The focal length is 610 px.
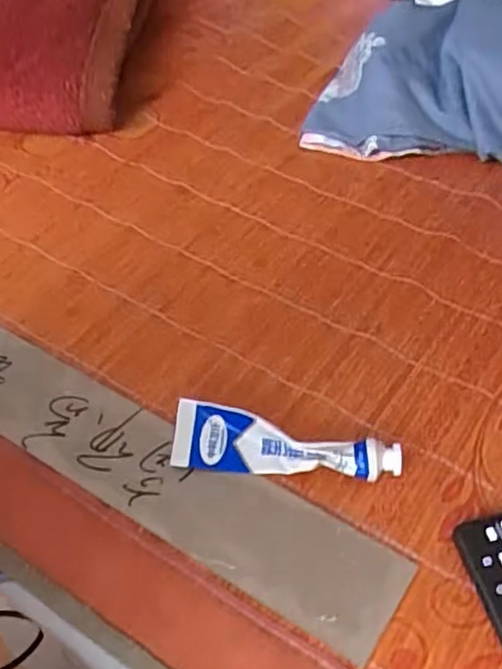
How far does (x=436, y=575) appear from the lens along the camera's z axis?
0.939ft

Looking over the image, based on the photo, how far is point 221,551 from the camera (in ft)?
0.977

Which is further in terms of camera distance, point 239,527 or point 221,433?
point 221,433

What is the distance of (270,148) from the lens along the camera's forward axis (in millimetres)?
555

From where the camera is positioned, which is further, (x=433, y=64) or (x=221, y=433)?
(x=433, y=64)

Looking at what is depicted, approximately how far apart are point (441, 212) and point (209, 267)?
0.608 feet

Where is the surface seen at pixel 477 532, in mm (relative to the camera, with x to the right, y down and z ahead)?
(117, 102, 291)

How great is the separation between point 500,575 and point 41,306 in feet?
1.113

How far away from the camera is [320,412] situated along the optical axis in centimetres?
36.5

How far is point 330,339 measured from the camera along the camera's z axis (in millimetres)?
401

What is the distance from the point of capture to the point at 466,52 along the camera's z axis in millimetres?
554

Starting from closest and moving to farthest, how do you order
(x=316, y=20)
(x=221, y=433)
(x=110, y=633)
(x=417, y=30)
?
(x=110, y=633), (x=221, y=433), (x=417, y=30), (x=316, y=20)

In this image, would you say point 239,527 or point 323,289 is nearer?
point 239,527

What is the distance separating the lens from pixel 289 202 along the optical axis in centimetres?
50.8

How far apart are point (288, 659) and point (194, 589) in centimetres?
5.8

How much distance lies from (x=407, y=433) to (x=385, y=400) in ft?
0.088

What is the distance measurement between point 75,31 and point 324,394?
0.422 m

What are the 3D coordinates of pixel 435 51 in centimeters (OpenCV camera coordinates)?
(15.8, -23.0, 55.7)

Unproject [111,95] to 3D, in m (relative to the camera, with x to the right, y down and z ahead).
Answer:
(-0.118, -0.196, 0.579)

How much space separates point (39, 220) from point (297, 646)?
37.3 cm

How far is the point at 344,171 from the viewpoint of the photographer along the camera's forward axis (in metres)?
0.535

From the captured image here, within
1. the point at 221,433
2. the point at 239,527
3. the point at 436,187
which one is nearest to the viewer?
the point at 239,527

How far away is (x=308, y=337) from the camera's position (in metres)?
0.403
